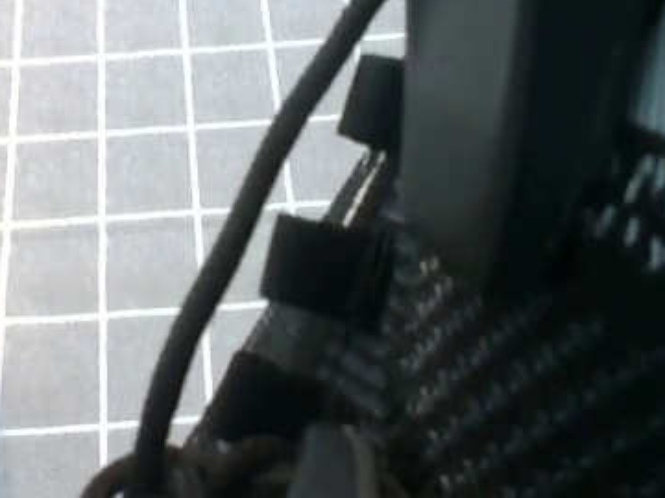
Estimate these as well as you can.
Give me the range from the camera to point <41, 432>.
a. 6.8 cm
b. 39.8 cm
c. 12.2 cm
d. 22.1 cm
b. 39.8 cm
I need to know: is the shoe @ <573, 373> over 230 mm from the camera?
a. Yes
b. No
b. No
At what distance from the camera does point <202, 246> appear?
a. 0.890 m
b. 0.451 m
b. 0.451 m
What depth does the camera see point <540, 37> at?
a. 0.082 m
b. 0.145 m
a. 0.082 m
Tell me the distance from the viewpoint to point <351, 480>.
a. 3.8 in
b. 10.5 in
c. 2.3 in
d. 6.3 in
a. 3.8 in
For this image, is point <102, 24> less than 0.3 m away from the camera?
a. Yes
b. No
b. No
